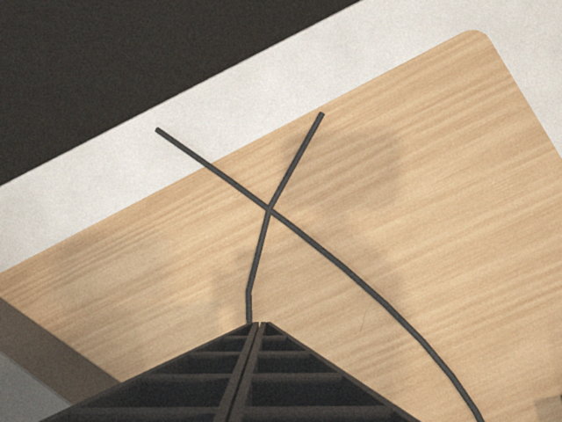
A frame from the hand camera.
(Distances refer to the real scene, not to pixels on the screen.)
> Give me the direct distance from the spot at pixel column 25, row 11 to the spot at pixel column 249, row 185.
54 cm
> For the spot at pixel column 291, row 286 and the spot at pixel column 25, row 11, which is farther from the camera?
the spot at pixel column 25, row 11
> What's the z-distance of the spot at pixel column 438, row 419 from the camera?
21 cm
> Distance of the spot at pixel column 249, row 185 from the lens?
23 cm
